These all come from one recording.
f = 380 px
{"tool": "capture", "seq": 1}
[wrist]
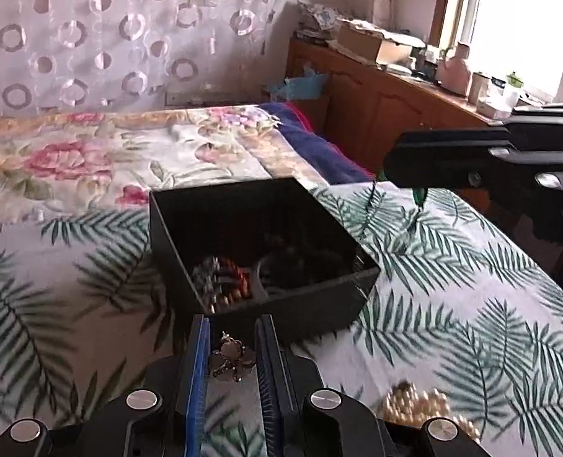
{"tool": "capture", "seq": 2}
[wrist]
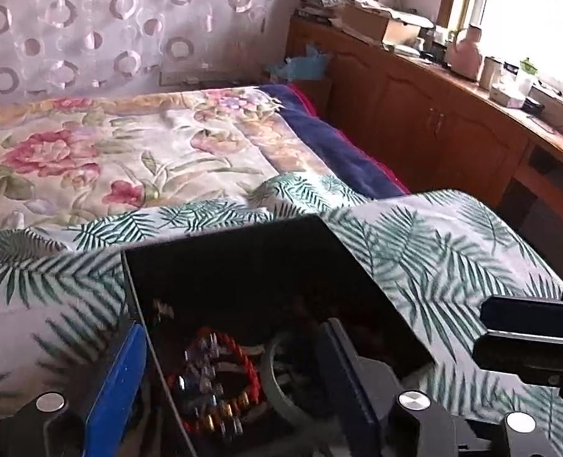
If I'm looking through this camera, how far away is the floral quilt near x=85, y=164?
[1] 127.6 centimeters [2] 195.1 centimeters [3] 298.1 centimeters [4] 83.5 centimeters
[4]
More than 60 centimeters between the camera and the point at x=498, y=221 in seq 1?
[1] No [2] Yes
[2]
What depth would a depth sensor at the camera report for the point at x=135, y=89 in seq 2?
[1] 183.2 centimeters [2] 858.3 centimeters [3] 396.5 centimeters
[1]
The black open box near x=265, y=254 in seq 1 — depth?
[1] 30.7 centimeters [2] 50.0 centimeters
[1]
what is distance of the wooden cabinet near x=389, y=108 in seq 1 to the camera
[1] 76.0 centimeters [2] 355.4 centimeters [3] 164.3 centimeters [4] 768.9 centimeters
[3]
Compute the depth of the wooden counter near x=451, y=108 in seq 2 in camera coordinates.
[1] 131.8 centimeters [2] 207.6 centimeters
[1]
